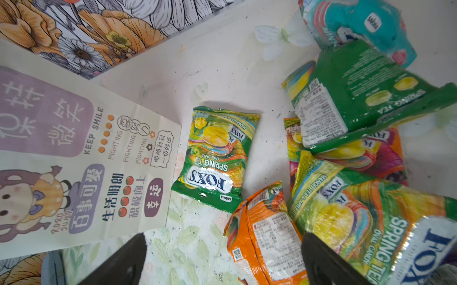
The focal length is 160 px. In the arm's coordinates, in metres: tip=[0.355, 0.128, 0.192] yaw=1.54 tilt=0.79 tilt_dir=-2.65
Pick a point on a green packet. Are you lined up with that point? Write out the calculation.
Green packet: at (222, 130)
Going straight down, the gripper lands at: (266, 211)
Gap right in the picture ≈ -0.072 m
Gap up in the picture ≈ 0.119 m
Picture right, in the arm's axes = (cos(yaw), sin(yaw)) = (cos(1.54), sin(1.54)) = (0.031, 1.000)
Picture up, in the arm's axes = (-sin(yaw), cos(yaw)) = (-1.000, 0.031)
Move = gap right * picture right + gap up * picture up = -0.072 * (0.031, 1.000) + 0.119 * (-1.000, 0.031) = (-0.121, -0.068) m
Target = tip + move = (0.355, 0.128) + (-0.121, -0.068) = (0.234, 0.060) m
Length of the move = sqrt((-0.121)^2 + (-0.068)^2) = 0.139 m
Lined up (within 0.02 m)? 0.139 >= 0.02, so no
